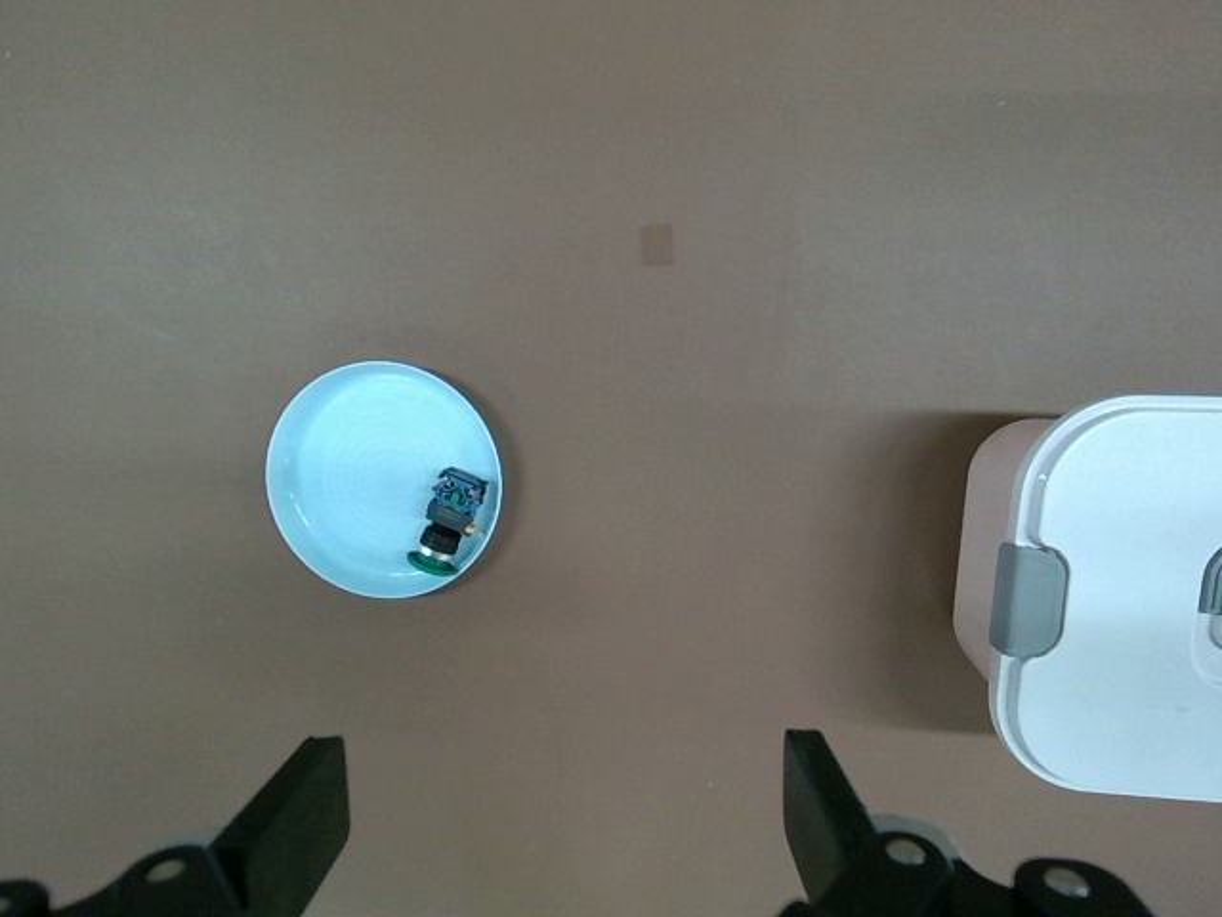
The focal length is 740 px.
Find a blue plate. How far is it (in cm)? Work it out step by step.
Position in the image: (367, 438)
Opposite edges: (266, 479), (501, 479)
Span in the image = 501 - 266 = 235 px
Actual span ≈ 18.5 cm
Depth = focal length * actual span / span in the image = 740 * 18.5 / 235 = 58.3 cm
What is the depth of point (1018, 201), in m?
0.536
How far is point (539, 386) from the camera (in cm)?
57.4
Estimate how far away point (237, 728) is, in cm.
62.6
